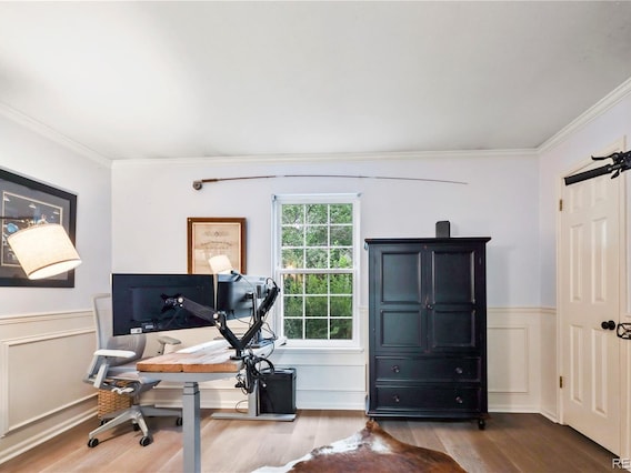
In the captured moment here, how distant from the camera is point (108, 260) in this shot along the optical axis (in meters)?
4.09

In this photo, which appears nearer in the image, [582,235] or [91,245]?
[582,235]

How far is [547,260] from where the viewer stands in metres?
3.61

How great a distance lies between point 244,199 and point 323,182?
837 mm

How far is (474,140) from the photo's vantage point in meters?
3.54

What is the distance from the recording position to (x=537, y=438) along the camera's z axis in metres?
3.07

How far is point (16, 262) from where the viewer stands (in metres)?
2.95

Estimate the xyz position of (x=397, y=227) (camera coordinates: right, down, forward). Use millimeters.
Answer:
(823, -95, 3913)

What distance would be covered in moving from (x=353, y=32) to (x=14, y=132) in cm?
269

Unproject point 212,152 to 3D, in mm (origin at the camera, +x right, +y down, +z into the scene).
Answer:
(-1028, -842, 3972)

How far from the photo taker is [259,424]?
136 inches

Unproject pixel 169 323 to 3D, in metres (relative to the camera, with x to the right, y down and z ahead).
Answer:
(-0.84, 0.50, 2.29)

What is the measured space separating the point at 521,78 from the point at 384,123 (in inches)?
41.6

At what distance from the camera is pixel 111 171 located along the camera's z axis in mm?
4214

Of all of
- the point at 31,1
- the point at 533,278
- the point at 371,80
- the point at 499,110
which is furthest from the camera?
the point at 533,278

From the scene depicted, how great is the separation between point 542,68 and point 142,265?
12.7ft

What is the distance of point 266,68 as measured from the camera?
2302 millimetres

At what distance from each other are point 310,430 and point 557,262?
2.60m

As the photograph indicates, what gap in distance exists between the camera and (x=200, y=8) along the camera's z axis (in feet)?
5.87

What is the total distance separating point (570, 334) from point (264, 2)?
3.35 meters

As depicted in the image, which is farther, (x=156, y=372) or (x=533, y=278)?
(x=533, y=278)

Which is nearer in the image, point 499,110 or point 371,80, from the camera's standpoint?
point 371,80

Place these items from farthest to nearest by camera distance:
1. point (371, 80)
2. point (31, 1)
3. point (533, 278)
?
point (533, 278), point (371, 80), point (31, 1)
